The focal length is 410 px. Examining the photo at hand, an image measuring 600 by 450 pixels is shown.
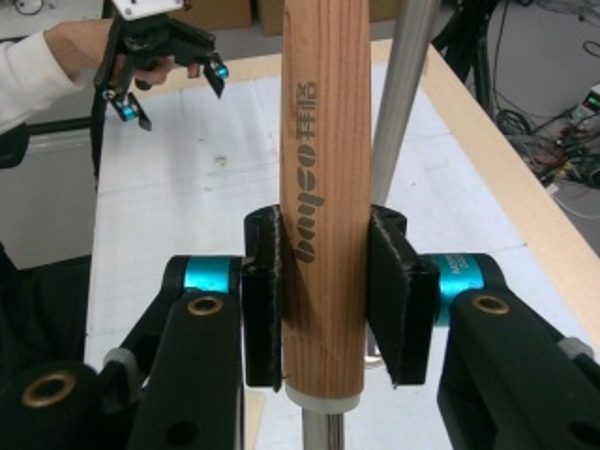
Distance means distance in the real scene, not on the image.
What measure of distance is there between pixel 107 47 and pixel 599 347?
1.915 ft

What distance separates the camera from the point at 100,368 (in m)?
0.394

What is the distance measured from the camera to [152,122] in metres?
0.616

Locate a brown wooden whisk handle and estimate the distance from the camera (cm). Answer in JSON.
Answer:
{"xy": [325, 188], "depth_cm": 9.0}

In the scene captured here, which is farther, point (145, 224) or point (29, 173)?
point (29, 173)

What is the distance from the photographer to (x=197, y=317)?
0.216ft

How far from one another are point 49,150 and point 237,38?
3.234 feet

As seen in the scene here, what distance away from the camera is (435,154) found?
1.894 ft

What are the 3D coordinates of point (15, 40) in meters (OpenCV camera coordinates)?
(-1.319, -0.858, 1.809)

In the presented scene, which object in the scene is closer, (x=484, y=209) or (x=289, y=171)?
(x=289, y=171)

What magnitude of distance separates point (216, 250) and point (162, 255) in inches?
2.53

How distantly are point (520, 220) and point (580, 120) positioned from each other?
4.193 feet

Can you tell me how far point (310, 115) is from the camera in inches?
3.47

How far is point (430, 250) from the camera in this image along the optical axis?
19.01 inches

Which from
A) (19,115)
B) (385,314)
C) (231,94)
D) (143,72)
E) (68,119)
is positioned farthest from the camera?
(68,119)

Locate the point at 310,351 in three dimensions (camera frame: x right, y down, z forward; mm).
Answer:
(2, 30, 97)

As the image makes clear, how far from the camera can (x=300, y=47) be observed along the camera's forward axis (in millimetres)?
87

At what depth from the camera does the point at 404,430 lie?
36.9cm
